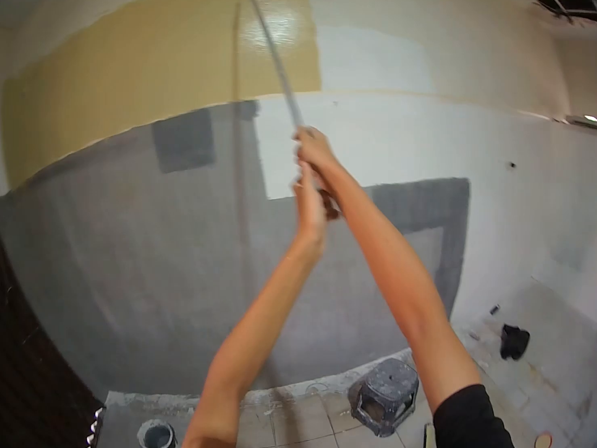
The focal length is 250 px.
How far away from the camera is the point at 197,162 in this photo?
102.9cm

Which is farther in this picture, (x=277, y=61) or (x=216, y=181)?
(x=216, y=181)

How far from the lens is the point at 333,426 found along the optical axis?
1.227 metres

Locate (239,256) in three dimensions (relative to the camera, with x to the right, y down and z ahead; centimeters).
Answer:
(-29.9, 16.6, 124.1)

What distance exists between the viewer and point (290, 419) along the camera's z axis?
51.99 inches

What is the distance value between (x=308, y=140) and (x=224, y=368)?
0.397 m

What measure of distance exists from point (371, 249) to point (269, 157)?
87.1 cm

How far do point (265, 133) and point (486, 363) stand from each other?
2336mm

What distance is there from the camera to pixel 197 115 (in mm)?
961

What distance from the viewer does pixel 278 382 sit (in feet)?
5.218

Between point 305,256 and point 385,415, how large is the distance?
1.368 metres

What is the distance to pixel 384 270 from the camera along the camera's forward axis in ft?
1.105

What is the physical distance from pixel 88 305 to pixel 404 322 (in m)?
1.679

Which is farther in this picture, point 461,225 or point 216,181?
point 461,225

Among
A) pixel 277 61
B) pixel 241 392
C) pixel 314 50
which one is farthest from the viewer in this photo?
pixel 314 50

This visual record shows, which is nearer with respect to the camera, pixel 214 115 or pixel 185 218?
pixel 214 115

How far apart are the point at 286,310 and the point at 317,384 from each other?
167.3 centimetres

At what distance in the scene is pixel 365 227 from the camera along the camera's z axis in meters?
0.355

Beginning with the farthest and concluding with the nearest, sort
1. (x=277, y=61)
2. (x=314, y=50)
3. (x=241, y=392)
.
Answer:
1. (x=314, y=50)
2. (x=277, y=61)
3. (x=241, y=392)

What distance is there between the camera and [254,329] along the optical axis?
326 mm

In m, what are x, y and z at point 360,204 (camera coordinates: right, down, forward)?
(0.090, -0.029, 0.358)

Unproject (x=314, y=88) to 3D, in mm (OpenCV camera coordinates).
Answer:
(78, -634, 1047)

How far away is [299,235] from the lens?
1.202ft
